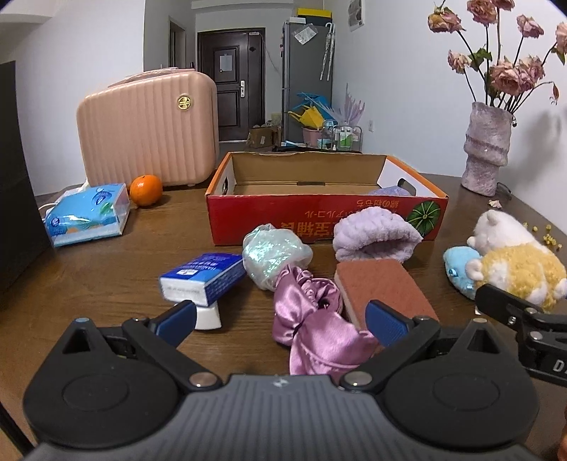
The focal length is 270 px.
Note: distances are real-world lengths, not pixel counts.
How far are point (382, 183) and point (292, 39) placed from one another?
8.988 feet

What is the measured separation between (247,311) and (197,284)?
2.46 inches

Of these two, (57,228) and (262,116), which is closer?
(57,228)

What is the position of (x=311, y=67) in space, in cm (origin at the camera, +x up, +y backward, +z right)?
(188.6, -251.2, 32.6)

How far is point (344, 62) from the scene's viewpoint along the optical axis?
2.146 meters

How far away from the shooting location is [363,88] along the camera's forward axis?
180.0 cm

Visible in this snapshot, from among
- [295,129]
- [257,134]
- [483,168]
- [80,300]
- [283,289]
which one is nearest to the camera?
[283,289]

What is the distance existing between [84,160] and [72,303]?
36.8 centimetres

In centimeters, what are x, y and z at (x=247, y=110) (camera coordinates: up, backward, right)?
(224.2, -430.9, -60.6)

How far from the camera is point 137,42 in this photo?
5.864 feet

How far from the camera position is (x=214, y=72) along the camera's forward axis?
387.9 centimetres

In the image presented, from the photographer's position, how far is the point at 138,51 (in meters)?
1.843

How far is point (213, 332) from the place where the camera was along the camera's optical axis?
0.220 metres

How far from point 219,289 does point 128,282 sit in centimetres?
13.2

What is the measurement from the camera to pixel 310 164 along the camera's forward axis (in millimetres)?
508

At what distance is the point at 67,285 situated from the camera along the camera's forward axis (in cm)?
25.2

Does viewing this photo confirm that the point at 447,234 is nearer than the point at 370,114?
Yes

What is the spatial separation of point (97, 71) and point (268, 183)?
9.217ft

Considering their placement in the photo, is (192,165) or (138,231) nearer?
(138,231)

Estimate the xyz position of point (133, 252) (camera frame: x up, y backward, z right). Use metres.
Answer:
(-0.021, -0.319, -0.202)

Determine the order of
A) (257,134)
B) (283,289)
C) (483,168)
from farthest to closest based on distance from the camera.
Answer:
(257,134), (483,168), (283,289)

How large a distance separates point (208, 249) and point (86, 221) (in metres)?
0.199

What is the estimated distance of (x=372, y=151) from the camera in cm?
178.7
